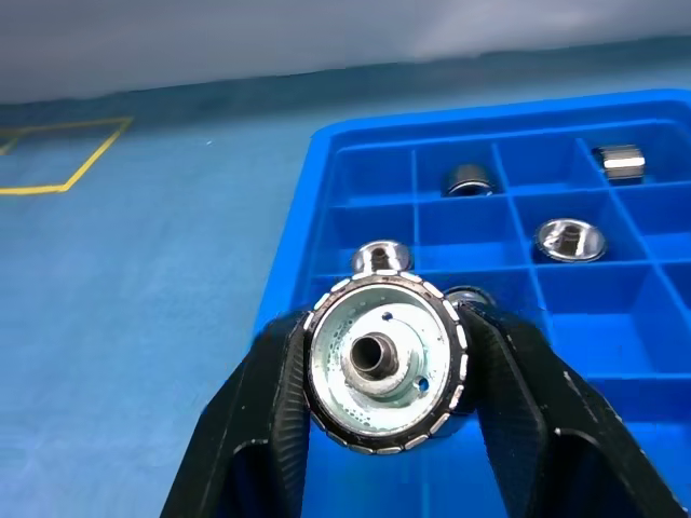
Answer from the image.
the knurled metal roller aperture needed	3.2 cm
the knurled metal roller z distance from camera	8.2 cm
